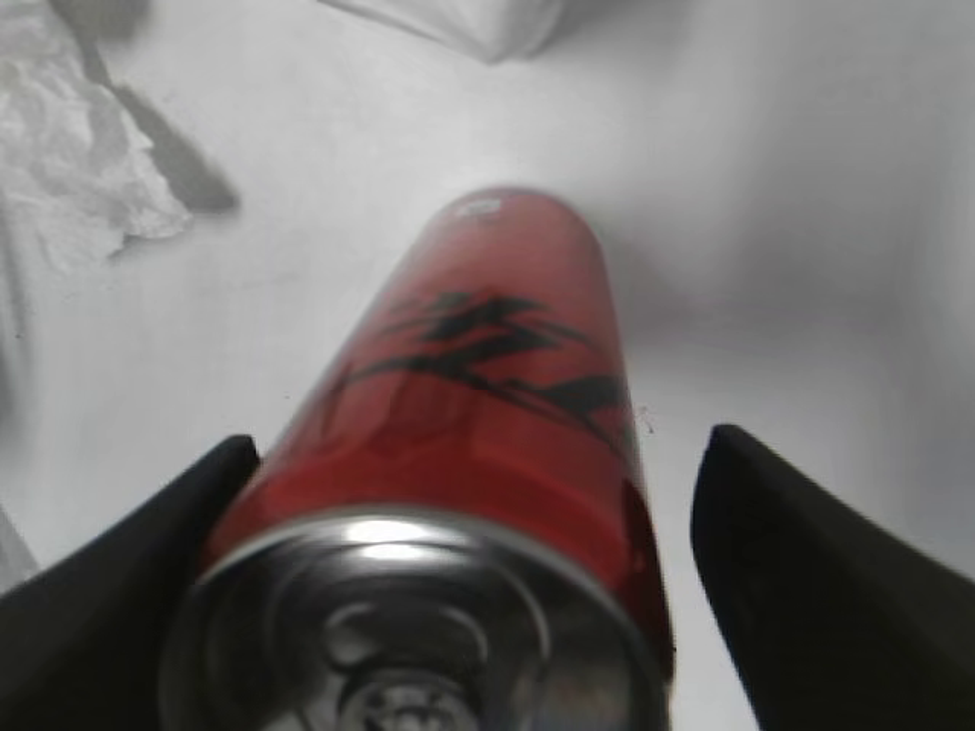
### how far left-right is the can near (434, 559) relative to the hand
Left: 0.6 cm

